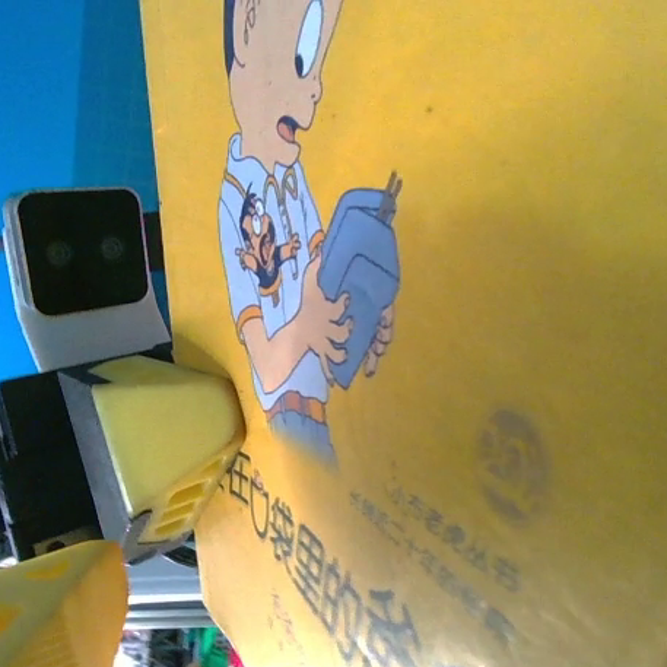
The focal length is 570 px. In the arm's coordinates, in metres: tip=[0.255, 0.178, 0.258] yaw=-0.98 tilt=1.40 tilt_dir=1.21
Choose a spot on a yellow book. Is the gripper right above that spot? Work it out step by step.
Yellow book: pixel (464, 232)
Where the gripper would land: (348, 569)
Error right in the image ≈ 0.050 m
Error up in the image ≈ 0.031 m
Image right, in the arm's axes = (cos(yaw), sin(yaw)) = (cos(-0.98), sin(-0.98)) = (0.557, -0.830)
Image up, in the arm's axes = (-sin(yaw), cos(yaw)) = (0.830, 0.557)
Move = error right × image right + error up × image up = 0.050 × (0.557, -0.830) + 0.031 × (0.830, 0.557) = (0.054, -0.024) m
Goal = tip + move = (0.255, 0.178) + (0.054, -0.024) = (0.309, 0.154) m
Distance to move = √(0.054² + (-0.024)²) = 0.059 m
Lined up (within 0.02 m)? 0.059 ≥ 0.02, so no
